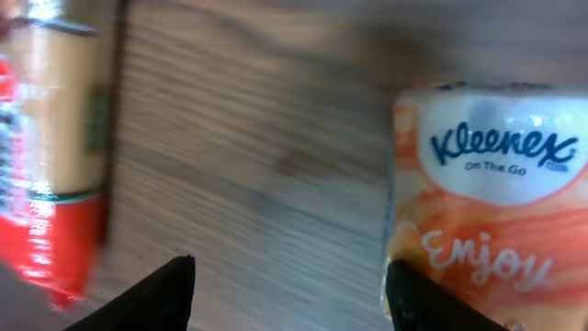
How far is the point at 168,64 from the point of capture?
0.436 ft

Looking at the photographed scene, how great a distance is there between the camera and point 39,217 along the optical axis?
140 millimetres

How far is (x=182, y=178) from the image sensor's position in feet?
0.482

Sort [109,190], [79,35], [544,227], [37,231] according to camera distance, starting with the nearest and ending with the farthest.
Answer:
[544,227] < [79,35] < [37,231] < [109,190]

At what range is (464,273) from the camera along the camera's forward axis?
0.286ft

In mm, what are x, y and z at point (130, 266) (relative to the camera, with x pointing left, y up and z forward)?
(96, -61, 178)

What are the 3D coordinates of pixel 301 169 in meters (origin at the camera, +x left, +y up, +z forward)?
(-0.004, -0.002, 0.125)

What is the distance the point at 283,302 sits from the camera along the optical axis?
0.146 m

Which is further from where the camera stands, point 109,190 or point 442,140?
point 109,190

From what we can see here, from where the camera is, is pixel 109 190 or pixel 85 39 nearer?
pixel 85 39

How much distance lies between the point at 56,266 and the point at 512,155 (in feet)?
0.669

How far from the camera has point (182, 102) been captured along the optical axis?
136 millimetres

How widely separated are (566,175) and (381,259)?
6.7 centimetres

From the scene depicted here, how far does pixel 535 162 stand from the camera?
0.081 m

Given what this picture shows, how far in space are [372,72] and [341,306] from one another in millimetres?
102

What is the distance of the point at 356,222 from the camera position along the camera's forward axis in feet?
0.401

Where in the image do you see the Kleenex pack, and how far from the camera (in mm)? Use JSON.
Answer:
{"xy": [491, 194], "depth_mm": 84}

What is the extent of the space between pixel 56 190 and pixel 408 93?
0.521 ft
